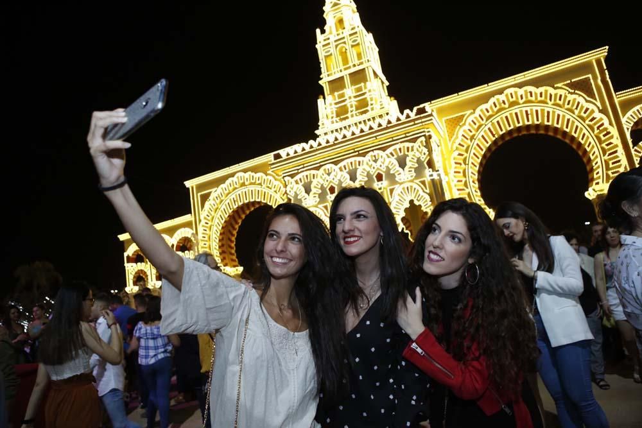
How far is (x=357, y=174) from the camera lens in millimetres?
13758

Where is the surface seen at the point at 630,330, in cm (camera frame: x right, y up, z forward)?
(371, -140, 478)

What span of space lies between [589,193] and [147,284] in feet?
58.2

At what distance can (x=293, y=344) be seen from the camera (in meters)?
1.96

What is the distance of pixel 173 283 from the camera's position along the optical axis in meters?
1.61

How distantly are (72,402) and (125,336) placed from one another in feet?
13.1

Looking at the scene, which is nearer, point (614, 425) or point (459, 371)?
point (459, 371)

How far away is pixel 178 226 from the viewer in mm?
18891

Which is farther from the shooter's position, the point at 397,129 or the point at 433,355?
the point at 397,129

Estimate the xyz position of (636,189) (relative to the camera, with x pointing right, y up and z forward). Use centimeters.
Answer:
(173, 13, 218)

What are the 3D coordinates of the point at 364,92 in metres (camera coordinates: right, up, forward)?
(1.93, 5.33, 17.50)

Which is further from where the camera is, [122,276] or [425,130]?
[122,276]

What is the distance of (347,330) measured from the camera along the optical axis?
2.18 m

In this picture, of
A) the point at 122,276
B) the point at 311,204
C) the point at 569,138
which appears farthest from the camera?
the point at 122,276

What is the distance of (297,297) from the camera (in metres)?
2.25

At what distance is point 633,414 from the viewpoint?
3975mm

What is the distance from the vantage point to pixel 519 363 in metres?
1.98

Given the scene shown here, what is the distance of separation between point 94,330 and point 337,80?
16.5 metres

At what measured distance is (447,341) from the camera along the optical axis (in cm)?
218

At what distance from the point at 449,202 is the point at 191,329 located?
5.29 ft

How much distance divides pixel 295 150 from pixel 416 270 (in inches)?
512

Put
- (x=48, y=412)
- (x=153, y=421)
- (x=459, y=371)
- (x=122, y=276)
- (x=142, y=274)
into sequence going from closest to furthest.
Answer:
(x=459, y=371) < (x=48, y=412) < (x=153, y=421) < (x=142, y=274) < (x=122, y=276)

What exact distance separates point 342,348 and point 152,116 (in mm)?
1435
